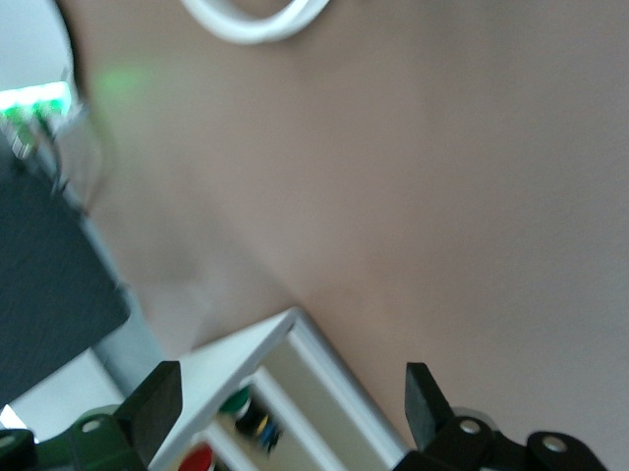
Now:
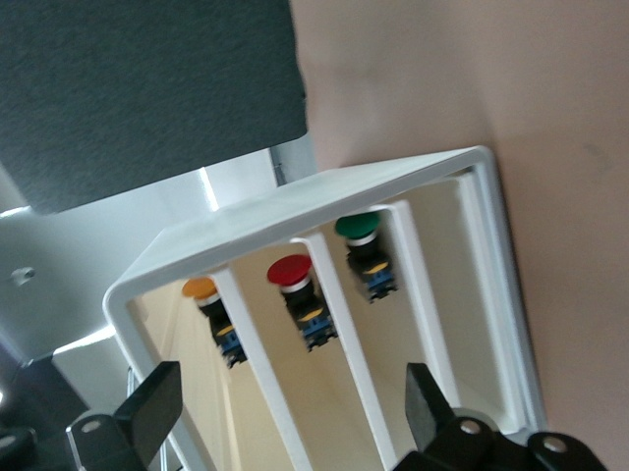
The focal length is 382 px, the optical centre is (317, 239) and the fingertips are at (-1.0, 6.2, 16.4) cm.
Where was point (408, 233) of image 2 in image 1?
[273, 387]
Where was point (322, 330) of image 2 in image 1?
out of view
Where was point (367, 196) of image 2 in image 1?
[235, 378]
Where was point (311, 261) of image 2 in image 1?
[210, 447]
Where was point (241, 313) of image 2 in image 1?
out of view
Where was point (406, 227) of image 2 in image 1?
[270, 383]
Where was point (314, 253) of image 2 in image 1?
[214, 438]
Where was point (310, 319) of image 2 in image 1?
out of view
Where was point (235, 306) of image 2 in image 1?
out of view
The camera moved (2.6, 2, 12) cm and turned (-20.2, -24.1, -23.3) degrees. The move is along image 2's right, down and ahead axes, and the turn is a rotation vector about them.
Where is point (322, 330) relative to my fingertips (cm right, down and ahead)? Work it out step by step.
Same point in image 1: out of view, so can't triangulate
Estimated depth ≈ 31.7 cm
Right of the camera = (x − centre x) × depth ÷ focal length = (322 − 317) × 31.7 ÷ 382 = 0.4 cm
Down from the camera = (y − centre y) × depth ÷ focal length = (330 − 239) × 31.7 ÷ 382 = 7.6 cm
From the fingertips = (right, down, depth) − fingertips = (0.4, 7.6, 31.7) − (-1.0, 6.2, 16.4) = (1.4, 1.4, 15.3) cm
Between the fingers? no
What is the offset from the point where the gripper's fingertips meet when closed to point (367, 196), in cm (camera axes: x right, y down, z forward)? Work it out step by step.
Same point in image 1: (235, 378)
Lens distortion: small
With the camera's turn undone = (235, 378) rotated by (20.2, 24.1, 23.3) degrees = (377, 230)
Parallax in y = 230 − 196 = 34 px
Pixels from centre = 230 − 239 = -9 px
Depth = (focal length × move down − pixels from centre × move ahead) ÷ parallax = (382 × 2 − (-9) × 12) ÷ 34 = (764 − (-108)) ÷ 34 = 872 ÷ 34 = 25.6 cm
Right of the camera = (x − centre x) × depth ÷ focal length = (367 − 317) × 25.6 ÷ 382 = 3.4 cm
Down from the camera = (y − centre y) × depth ÷ focal length = (196 − 239) × 25.6 ÷ 382 = -2.9 cm
From the fingertips = (right, down, depth) − fingertips = (3.4, -2.9, 25.6) − (-1.0, 6.2, 16.4) = (4.4, -9.1, 9.2) cm
Between the fingers? no
